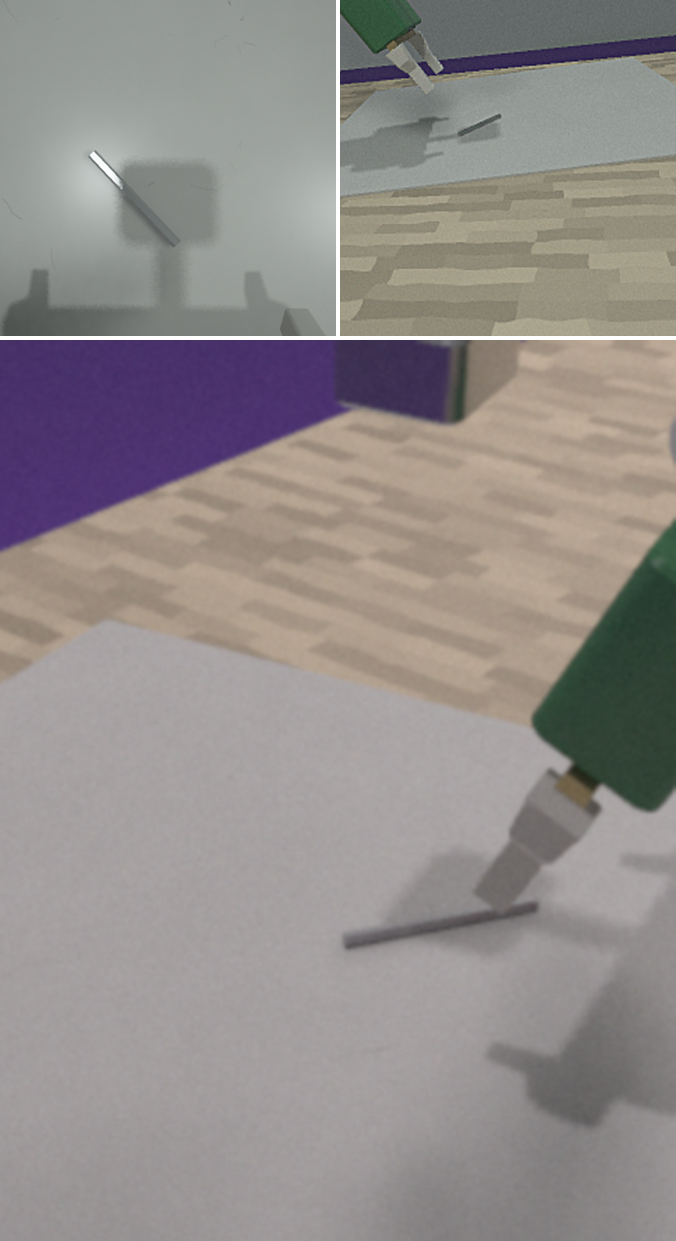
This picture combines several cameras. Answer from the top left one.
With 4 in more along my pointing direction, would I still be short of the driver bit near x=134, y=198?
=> No
